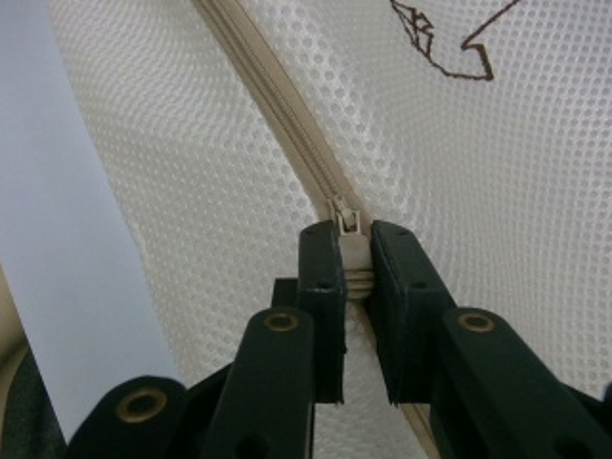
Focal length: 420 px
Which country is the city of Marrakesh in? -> Morocco
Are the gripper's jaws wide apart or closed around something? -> Closed around the zipper pull
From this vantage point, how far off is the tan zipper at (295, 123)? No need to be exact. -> 10 centimetres.
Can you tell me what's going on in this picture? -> A black two-fingered gripper is holding the pull of a beige zipper on white mesh fabric with a brown drawing on it.
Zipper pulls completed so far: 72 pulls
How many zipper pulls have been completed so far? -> 72 zipper pulls have been completed so far.
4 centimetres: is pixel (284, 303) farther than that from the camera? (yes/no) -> Yes.
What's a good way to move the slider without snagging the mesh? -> Pull gently along the track, keeping the fabric taut.
